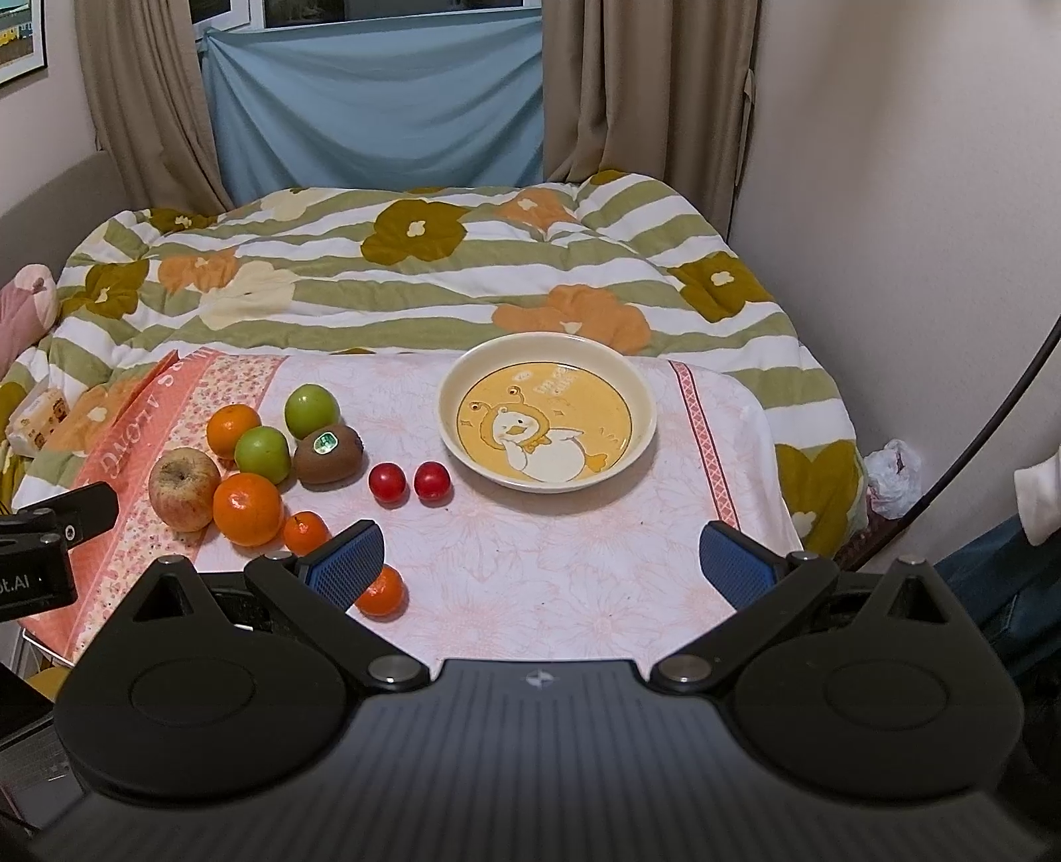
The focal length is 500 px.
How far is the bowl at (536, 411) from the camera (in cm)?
44.5
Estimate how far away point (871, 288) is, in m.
0.852
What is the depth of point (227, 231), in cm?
114.4
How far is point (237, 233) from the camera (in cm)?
114.8
